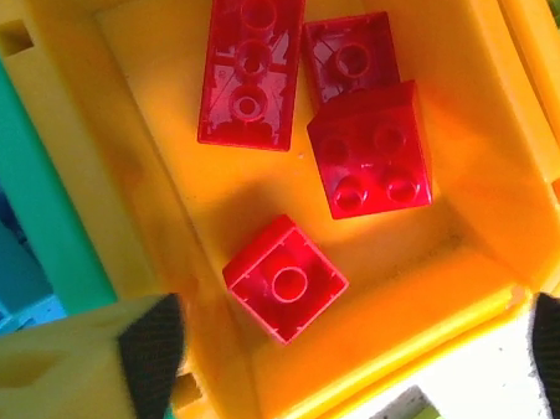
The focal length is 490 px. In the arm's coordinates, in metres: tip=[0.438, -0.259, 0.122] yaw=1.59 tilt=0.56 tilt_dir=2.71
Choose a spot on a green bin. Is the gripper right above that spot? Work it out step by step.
Green bin: at (29, 158)
Where the gripper would land: (301, 247)
Gap right in the picture ≈ -0.067 m
Gap up in the picture ≈ 0.032 m
Picture right, in the arm's axes = (cos(yaw), sin(yaw)) = (cos(1.59), sin(1.59)) = (-0.019, 1.000)
Picture up, in the arm's axes = (-sin(yaw), cos(yaw)) = (-1.000, -0.019)
Move = gap right × picture right + gap up × picture up = -0.067 × (-0.019, 1.000) + 0.032 × (-1.000, -0.019) = (-0.031, -0.068) m
Goal = tip + move = (0.438, -0.259) + (-0.031, -0.068) = (0.407, -0.327) m
Length of the move = √((-0.031)² + (-0.068)²) = 0.075 m
Lined up (within 0.02 m)? 0.075 ≥ 0.02, so no
